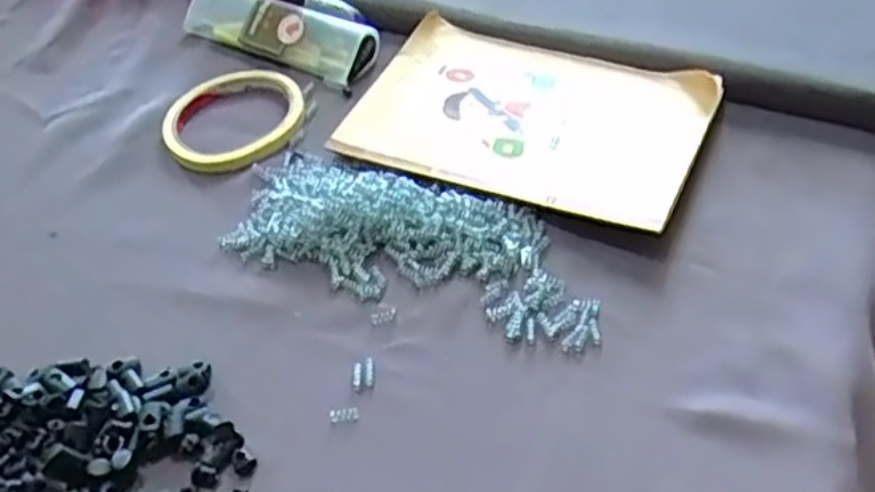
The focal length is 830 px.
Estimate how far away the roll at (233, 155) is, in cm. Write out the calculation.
Edges: (170, 154), (302, 88)
Physical size ≈ 9.6 cm
Apparent size = sqrt((302 - 170)^2 + (154 - 88)^2) = 148 px
Distance = focal length * physical size / apparent size = 830 * 9.6 / 148 = 53.8 cm
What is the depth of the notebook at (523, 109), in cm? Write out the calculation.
Edges: (371, 83), (697, 157)
Physical size ≈ 20.6 cm
Apparent size = sqrt((697 - 371)^2 + (157 - 83)^2) = 334 px
Distance = focal length * physical size / apparent size = 830 * 20.6 / 334 = 51.2 cm
